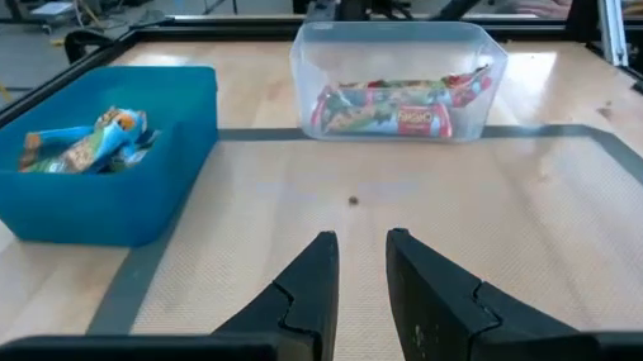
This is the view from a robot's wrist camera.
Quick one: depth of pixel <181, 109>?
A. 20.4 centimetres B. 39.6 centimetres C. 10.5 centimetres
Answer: B. 39.6 centimetres
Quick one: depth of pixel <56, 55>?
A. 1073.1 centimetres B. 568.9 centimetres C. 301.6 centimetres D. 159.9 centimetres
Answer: C. 301.6 centimetres
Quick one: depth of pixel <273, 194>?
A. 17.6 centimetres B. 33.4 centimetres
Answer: B. 33.4 centimetres
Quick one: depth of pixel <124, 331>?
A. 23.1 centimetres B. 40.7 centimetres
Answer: A. 23.1 centimetres
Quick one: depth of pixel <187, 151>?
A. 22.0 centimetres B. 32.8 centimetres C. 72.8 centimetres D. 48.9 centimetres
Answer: B. 32.8 centimetres
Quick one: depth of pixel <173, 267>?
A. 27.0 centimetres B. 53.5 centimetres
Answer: A. 27.0 centimetres
